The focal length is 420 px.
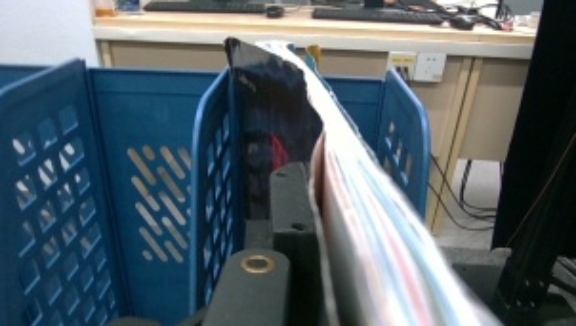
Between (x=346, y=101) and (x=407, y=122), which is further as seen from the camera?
(x=346, y=101)

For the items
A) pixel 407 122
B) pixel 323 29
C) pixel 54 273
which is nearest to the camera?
pixel 407 122

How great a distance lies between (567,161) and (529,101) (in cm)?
17.4

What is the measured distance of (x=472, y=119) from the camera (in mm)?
1351

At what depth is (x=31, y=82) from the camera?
178 mm

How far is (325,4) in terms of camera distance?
1.663m

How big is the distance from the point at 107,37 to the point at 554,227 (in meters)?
1.424

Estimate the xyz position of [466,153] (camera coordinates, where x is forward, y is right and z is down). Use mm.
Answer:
(1409, 598, -31)

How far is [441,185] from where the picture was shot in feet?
4.827

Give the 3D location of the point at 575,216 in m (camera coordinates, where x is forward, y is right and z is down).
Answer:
(1.149, 0.786, 0.147)

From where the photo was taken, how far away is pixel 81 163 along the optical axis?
224mm

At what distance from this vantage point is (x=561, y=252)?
121.4cm

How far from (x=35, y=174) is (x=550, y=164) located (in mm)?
1217

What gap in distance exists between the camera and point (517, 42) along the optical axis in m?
1.229

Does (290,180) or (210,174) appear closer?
(290,180)

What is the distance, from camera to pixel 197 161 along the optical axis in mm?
153

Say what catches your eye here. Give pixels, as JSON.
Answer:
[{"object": "magazine", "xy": [367, 229]}]

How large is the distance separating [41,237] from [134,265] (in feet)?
0.329
